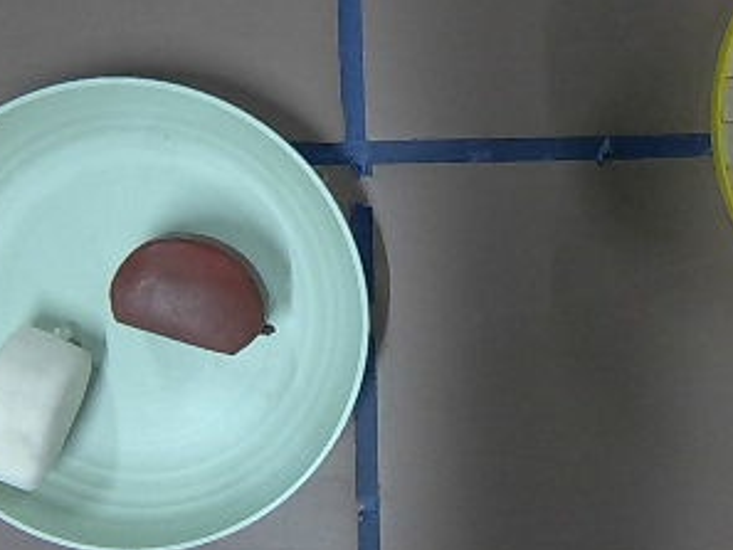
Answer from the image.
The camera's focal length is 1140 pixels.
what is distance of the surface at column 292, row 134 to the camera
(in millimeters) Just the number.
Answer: 493
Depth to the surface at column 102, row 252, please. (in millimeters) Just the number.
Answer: 498
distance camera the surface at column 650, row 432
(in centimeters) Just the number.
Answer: 50.5
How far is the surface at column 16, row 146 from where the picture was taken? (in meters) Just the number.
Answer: 0.485
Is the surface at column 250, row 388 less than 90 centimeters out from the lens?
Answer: yep
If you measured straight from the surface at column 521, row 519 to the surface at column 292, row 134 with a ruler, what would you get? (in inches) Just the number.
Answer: 7.8
